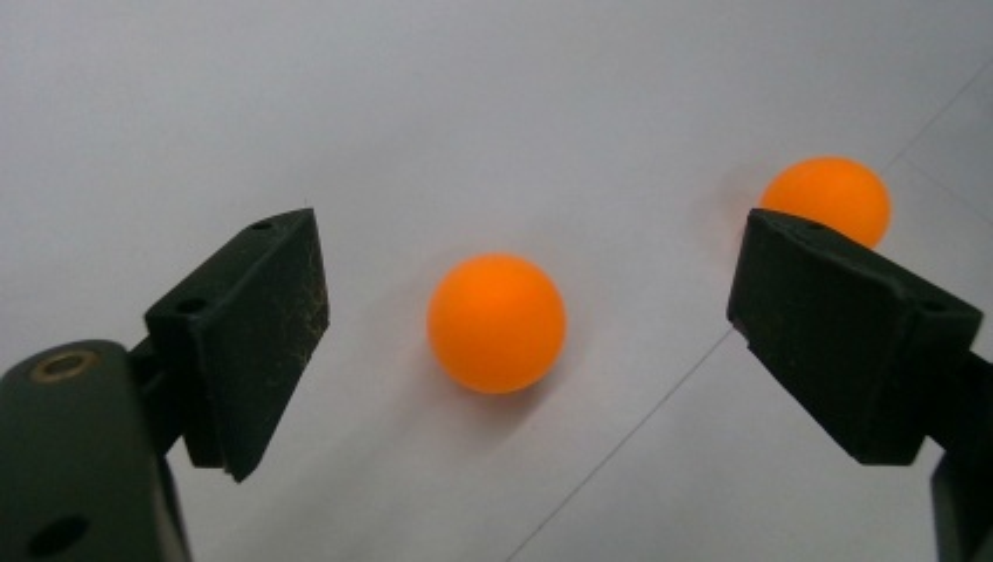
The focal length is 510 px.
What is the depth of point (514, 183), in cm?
19.5
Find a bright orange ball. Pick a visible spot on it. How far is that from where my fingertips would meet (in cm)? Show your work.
Where the fingertips would meet: at (518, 259), depth: about 10.8 cm
Bright orange ball: at (497, 307), depth: about 13.1 cm
Forward = object depth - fingertip depth = 13.1 - 10.8 = 2.3 cm
Right of the fingertips: about -0.4 cm
Down from the fingertips: about 1.1 cm
Straight-line distance = sqrt(forward^2 + right^2 + down^2) = sqrt(2.3^2 + (-0.4)^2 + 1.1^2) = 2.6 cm
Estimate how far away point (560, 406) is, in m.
0.16
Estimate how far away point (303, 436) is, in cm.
14.5
